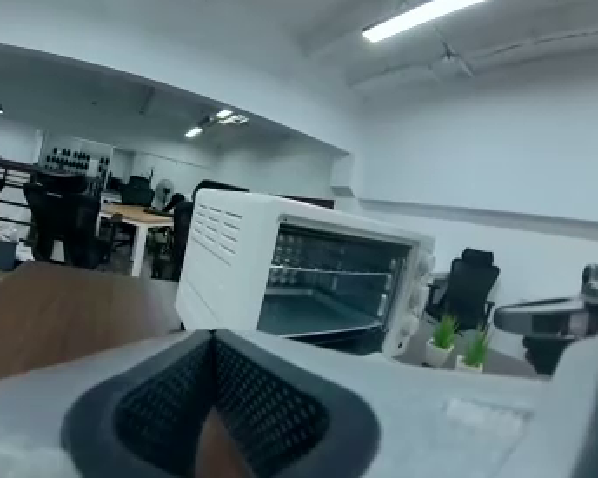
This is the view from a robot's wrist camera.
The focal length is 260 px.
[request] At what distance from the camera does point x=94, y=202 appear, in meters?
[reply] About 1.27 m.
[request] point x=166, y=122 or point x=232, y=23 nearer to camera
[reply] That would be point x=232, y=23.
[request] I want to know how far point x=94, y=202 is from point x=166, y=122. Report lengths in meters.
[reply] Approximately 2.43 m.
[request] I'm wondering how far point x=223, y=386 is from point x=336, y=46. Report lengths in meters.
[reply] About 3.10 m apart.
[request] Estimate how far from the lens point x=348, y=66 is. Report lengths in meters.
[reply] It's 3.00 m away.
